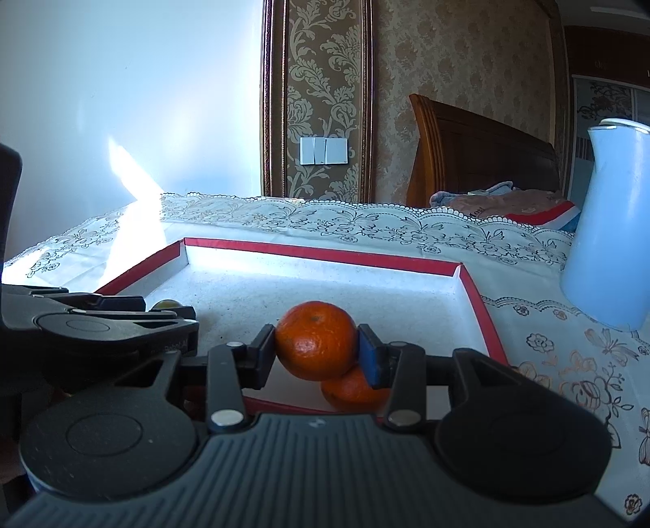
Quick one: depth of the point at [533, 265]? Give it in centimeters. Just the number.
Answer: 35.5
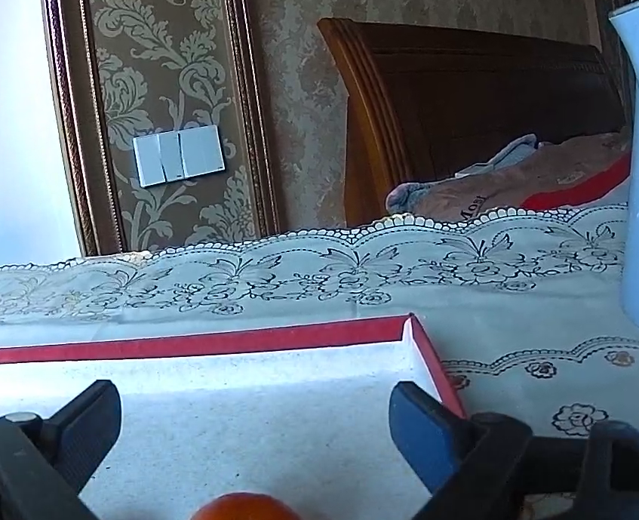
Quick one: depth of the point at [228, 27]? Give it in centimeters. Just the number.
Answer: 102.0
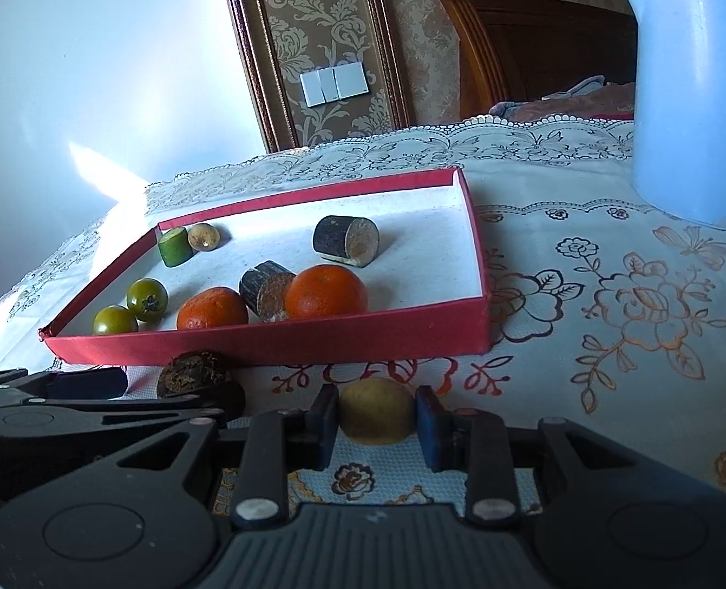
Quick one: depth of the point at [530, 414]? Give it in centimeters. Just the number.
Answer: 15.1
